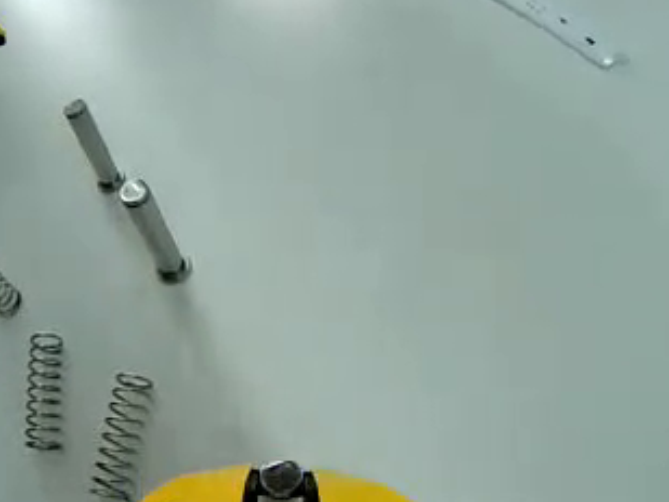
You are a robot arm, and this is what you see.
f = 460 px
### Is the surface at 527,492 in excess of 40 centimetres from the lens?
no

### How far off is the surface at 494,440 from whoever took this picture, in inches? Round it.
7

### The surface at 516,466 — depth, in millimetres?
165

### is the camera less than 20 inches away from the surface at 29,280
yes

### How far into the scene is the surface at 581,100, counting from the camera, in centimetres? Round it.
29

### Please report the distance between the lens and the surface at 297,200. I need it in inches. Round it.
9

